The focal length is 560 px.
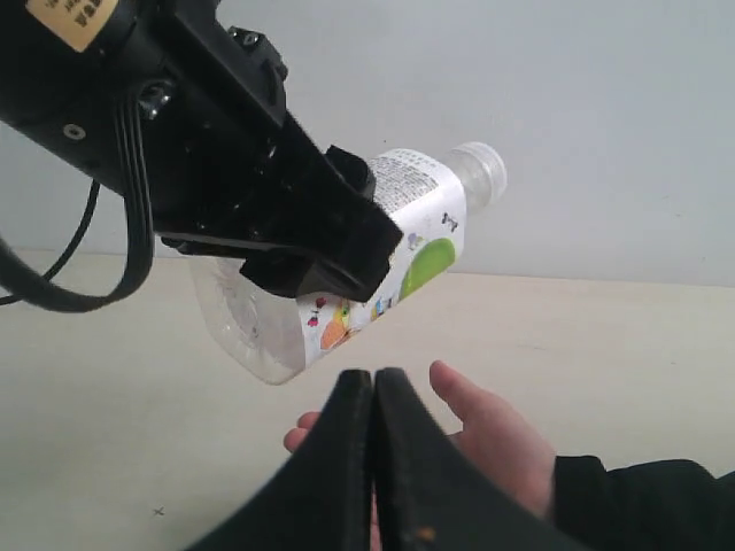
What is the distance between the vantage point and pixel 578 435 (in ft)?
1.44

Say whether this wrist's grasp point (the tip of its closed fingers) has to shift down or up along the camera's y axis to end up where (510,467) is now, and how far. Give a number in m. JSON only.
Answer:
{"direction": "down", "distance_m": 0.073}

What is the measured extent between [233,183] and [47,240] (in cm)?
80.7

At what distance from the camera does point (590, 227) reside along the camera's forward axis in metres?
0.62

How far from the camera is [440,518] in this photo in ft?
0.22

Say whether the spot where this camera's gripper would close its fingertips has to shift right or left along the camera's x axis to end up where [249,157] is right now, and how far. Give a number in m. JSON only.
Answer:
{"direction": "left", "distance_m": 0.040}

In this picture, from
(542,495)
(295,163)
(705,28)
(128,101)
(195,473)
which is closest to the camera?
(128,101)

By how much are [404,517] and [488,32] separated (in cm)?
55.5

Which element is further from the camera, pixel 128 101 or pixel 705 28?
pixel 705 28

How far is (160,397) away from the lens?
532 mm

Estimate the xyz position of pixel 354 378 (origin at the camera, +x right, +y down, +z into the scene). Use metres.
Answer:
(-0.002, 0.024, 0.110)

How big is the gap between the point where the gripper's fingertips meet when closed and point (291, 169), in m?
0.10

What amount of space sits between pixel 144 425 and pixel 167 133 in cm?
40.3

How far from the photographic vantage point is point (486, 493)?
73 mm

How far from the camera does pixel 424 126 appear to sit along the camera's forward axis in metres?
0.62

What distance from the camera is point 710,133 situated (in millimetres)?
540

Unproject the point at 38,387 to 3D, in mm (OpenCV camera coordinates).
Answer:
(-324, 132, 565)

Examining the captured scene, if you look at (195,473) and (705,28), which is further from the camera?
(705,28)

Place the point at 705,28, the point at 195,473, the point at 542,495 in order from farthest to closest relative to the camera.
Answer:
the point at 705,28 > the point at 195,473 > the point at 542,495

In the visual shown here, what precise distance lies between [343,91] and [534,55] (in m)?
0.20

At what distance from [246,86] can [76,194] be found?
0.74m

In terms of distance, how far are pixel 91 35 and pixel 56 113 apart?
0.03 metres

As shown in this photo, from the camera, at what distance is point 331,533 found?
0.06 m

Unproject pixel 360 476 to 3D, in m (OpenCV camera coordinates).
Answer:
(-0.001, 0.031, 0.079)

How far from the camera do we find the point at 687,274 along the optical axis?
0.61 metres

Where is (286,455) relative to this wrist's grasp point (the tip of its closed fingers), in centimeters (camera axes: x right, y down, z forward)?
(-6.5, 12.7, 33.3)

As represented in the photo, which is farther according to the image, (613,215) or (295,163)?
(613,215)
